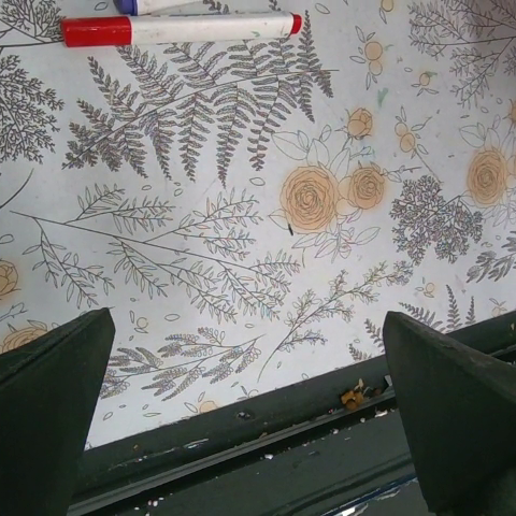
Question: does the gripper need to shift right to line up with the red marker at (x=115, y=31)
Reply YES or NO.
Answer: NO

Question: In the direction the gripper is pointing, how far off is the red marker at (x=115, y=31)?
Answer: The red marker at (x=115, y=31) is 0.138m ahead.

